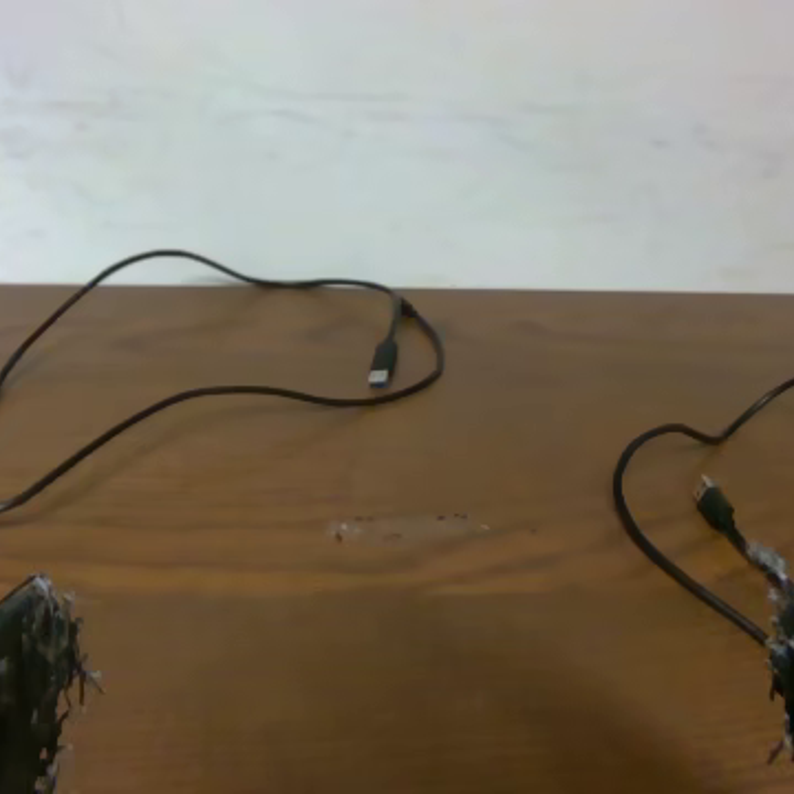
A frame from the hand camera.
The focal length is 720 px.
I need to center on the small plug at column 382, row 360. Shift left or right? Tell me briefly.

Pretty sure it's left.

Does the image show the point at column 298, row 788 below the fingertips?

Yes.

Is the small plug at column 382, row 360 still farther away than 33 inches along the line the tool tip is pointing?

No

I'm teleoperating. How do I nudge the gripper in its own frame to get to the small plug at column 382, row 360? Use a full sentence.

Shift 0.7 inches to the left, 4.5 inches down and 15.4 inches forward.

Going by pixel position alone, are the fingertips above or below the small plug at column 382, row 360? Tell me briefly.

In the picture, the fingertips are below the small plug at column 382, row 360.

